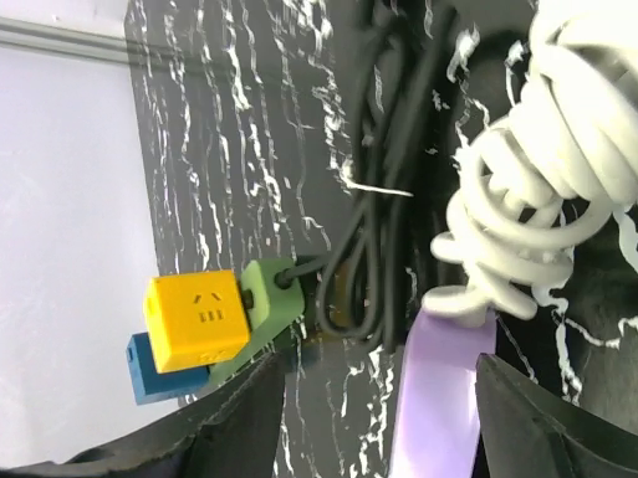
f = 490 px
Prompt: After turning the image 90 degrees clockwise, is the blue cube at 152,387 above or below the purple power strip at 437,427? Return JSON.
Response: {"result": "above"}

Prompt: If a detector's box slid from the purple power strip at 437,427 onto the blue cube at 152,387 by mistake, did it slide right or left? Return JSON.
Response: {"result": "left"}

Prompt: If the robot turns its camera a little to the right, does the yellow cube at 197,322 move toward the middle of the view? Return JSON.
Response: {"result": "no"}

